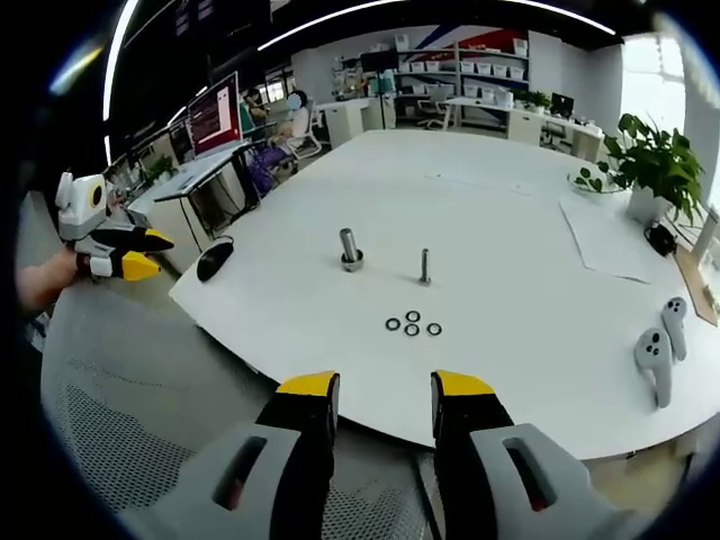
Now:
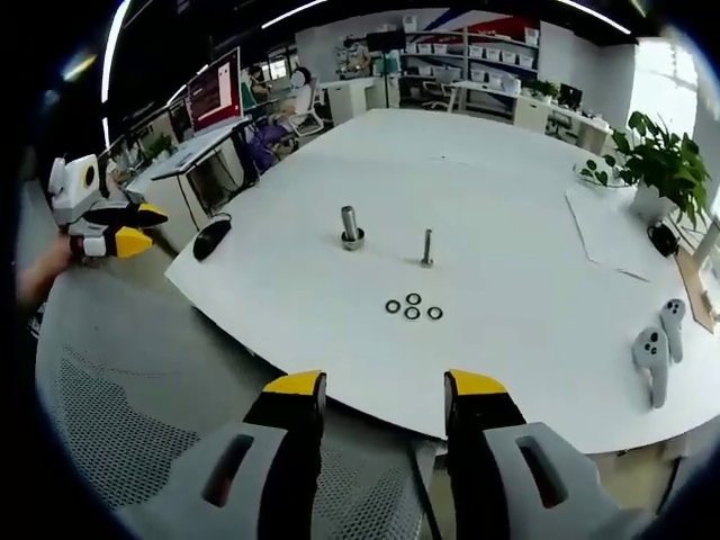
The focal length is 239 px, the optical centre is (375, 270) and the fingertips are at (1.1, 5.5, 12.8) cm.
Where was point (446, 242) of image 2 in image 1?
[443, 260]
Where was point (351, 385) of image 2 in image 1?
[355, 401]
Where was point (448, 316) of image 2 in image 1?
[447, 331]
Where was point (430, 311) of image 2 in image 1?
[429, 327]
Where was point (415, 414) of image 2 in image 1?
[416, 427]
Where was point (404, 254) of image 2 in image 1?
[403, 273]
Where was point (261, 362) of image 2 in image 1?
[265, 380]
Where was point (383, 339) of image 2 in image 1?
[384, 356]
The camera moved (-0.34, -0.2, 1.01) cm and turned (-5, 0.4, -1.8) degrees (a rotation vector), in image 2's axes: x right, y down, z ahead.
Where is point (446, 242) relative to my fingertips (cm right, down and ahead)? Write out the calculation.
Same point in image 1: (443, 260)
Lens distortion: small
Without the rotation = (443, 260) rotated by (5, -0.4, 1.8) degrees = (442, 241)
Disparity in x = 442 - 446 = -4 px, too small to triangulate
Depth by eye ~ 35.6 cm
Right of the camera ~ 10.8 cm
Down from the camera ~ -4.3 cm
Offset = (right, down, depth) - fingertips = (10.8, -4.3, 35.6) - (1.1, 5.5, 12.8) = (9.7, -9.8, 22.8) cm
Between the fingers? no
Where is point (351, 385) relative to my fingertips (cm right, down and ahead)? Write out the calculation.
Same point in image 1: (355, 401)
Lens distortion: too large to triangulate
Depth by eye ~ 23.4 cm
Right of the camera ~ -2.6 cm
Down from the camera ~ 12.4 cm
Offset = (right, down, depth) - fingertips = (-2.6, 12.4, 23.4) - (1.1, 5.5, 12.8) = (-3.7, 6.9, 10.6) cm
Between the fingers? no
